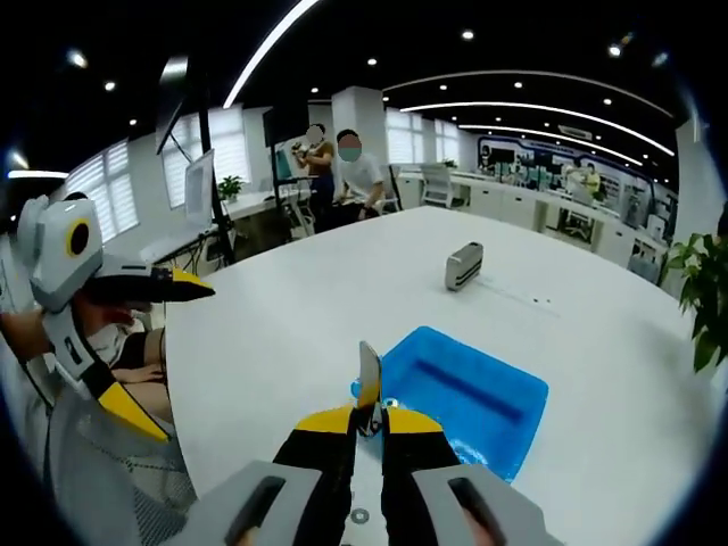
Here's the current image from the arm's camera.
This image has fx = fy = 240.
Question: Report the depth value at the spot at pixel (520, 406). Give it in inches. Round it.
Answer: 8 inches.

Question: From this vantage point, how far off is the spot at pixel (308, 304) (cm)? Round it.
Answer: 43 centimeters.

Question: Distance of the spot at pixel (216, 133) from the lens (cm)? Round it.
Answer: 283 centimeters.

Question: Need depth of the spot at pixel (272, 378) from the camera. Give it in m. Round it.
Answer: 0.28 meters.

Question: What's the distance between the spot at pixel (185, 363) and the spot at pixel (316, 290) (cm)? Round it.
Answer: 29 centimeters.

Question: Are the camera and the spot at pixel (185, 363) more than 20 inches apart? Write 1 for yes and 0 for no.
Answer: 0

